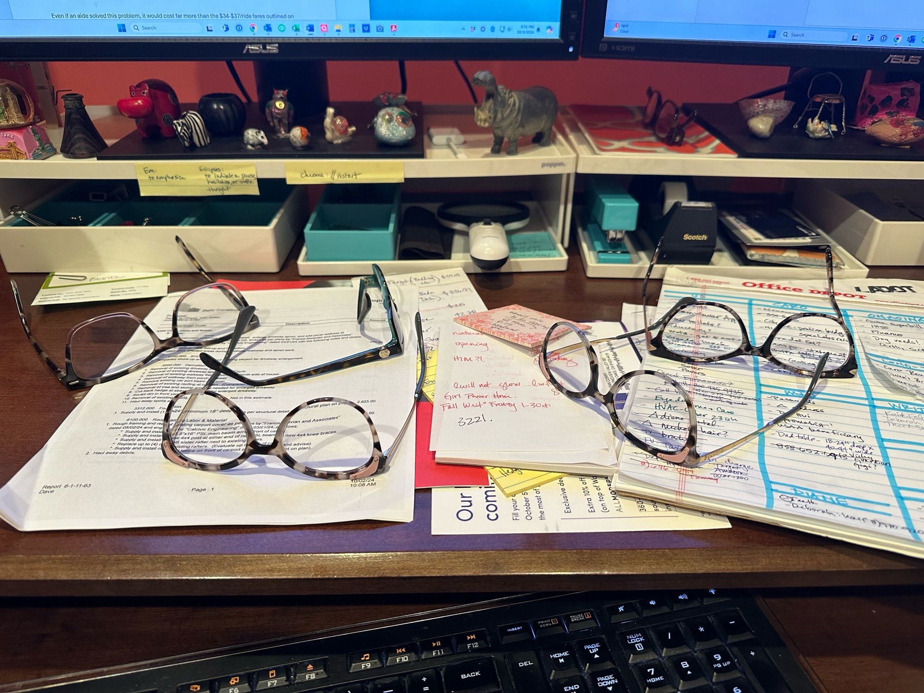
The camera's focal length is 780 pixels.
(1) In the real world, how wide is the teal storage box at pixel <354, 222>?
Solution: roughly 3.6 in
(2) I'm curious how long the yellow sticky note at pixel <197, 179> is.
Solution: roughly 3.7 in
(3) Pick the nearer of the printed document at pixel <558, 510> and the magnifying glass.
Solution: the printed document
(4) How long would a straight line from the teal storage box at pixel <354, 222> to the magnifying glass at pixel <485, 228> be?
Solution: roughly 5.0 in
